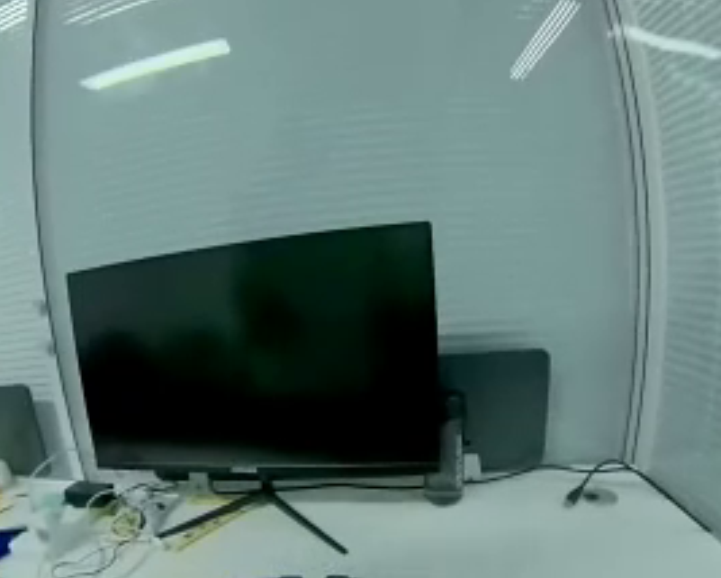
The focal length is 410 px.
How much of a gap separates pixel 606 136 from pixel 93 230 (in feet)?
3.311

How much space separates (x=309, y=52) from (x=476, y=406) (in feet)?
2.326

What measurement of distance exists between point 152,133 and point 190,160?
0.341ft

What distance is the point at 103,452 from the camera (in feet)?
1.949

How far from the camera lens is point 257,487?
0.705m

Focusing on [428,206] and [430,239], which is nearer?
[430,239]

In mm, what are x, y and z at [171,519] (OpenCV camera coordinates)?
(-332, 393, 587)

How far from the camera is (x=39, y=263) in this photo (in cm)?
74.2

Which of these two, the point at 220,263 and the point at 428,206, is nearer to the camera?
the point at 220,263

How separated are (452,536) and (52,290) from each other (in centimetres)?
92.3

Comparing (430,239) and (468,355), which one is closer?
(430,239)

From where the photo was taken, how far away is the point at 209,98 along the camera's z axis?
742 mm

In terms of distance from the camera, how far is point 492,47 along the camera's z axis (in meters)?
0.731

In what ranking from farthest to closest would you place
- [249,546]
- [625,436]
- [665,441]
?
[625,436] → [665,441] → [249,546]

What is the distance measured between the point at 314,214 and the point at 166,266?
0.276 metres

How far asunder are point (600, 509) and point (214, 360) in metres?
0.675

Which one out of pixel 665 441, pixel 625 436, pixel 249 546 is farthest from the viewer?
pixel 625 436

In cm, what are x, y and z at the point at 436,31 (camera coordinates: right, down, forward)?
(14.3, -48.1, 73.3)

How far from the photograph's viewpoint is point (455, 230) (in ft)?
2.417

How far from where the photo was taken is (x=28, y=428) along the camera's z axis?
0.718m

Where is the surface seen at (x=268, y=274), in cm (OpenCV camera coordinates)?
(-12.8, -2.3, 57.2)

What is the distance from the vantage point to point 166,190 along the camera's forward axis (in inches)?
29.41

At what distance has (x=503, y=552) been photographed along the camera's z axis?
1.596 feet
